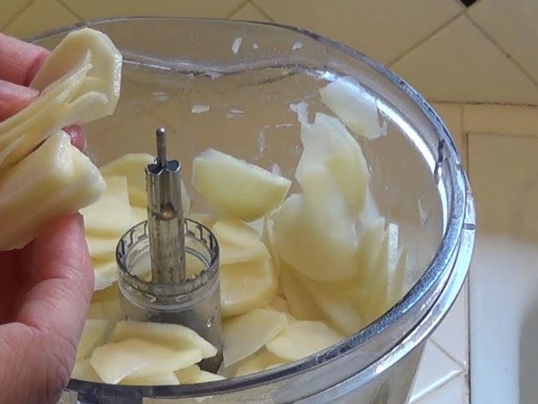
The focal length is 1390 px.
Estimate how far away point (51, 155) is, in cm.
57.9
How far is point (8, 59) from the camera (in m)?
0.67
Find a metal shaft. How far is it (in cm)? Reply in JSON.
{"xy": [165, 215], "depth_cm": 66.5}
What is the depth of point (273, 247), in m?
0.74
